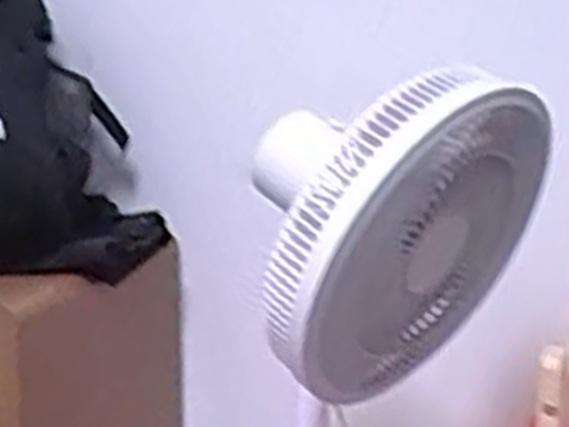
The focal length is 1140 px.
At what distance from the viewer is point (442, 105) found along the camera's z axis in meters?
0.854

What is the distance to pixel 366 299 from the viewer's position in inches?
38.11

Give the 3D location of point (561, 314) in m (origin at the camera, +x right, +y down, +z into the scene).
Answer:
(0.260, 0.095, 1.090)

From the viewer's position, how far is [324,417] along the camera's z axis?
123.3 cm

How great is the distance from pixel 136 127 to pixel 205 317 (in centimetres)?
23.9

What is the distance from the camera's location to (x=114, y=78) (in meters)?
1.306

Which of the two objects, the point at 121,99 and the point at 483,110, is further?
the point at 121,99

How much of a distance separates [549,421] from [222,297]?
0.483 m

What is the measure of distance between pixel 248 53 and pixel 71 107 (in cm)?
34.8

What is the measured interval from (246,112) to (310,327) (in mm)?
205

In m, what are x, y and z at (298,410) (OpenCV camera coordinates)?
(0.016, 0.218, 1.265)

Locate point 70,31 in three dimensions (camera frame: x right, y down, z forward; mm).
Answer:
(-256, -218, 1354)

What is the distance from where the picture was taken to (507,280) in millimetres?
1066

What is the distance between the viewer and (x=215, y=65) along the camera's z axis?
1.056 m

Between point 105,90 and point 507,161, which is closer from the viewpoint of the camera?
point 507,161

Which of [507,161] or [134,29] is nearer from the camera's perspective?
[507,161]

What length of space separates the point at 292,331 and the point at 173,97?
26.8cm

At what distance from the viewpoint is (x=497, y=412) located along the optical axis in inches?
46.40

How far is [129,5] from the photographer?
1.210m

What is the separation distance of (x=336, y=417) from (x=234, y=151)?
33.0cm

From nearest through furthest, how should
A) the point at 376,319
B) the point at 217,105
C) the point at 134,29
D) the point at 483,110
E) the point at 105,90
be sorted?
the point at 483,110 → the point at 376,319 → the point at 217,105 → the point at 134,29 → the point at 105,90

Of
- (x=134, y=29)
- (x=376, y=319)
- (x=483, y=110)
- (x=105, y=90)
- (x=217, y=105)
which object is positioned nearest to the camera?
(x=483, y=110)

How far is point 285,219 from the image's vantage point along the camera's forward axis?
1.039 m
